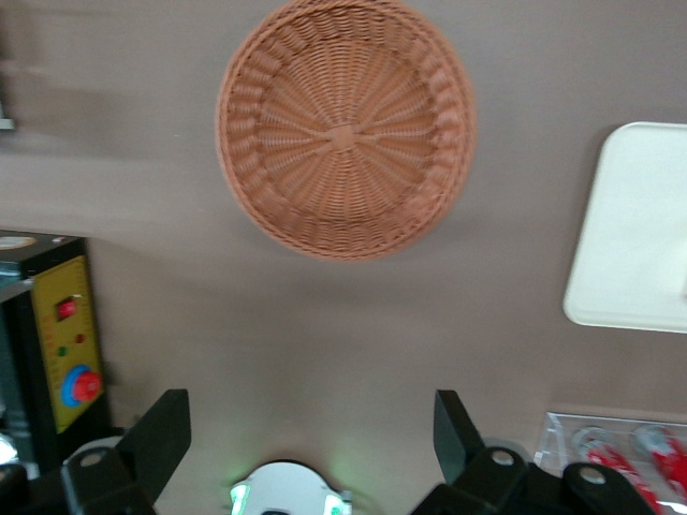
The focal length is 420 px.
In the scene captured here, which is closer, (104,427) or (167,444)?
(167,444)

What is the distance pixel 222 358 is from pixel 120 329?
0.162m

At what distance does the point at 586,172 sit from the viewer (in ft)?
1.690

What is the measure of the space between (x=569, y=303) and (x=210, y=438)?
0.592m

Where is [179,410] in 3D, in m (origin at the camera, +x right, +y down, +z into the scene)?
(-0.057, 0.050, 0.141)

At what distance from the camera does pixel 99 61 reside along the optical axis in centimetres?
51.4

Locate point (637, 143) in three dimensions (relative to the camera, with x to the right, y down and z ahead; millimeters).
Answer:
(350, -145, 498)

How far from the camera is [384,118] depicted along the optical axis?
50.1 cm

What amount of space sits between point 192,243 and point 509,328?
0.462 metres

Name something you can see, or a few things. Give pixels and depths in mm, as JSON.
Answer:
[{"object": "tray", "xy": [633, 236], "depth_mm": 534}, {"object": "basket", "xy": [344, 127], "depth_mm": 506}, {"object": "control box", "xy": [67, 343], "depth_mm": 558}]

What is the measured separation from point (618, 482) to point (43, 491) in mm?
135

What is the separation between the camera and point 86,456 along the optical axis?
10.5 centimetres

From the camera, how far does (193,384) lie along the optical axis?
656 millimetres

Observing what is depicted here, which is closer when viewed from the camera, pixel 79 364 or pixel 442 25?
pixel 442 25

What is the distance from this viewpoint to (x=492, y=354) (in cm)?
60.4

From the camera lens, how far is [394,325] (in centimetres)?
60.0

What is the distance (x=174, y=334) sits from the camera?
629 millimetres

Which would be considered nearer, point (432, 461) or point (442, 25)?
point (442, 25)
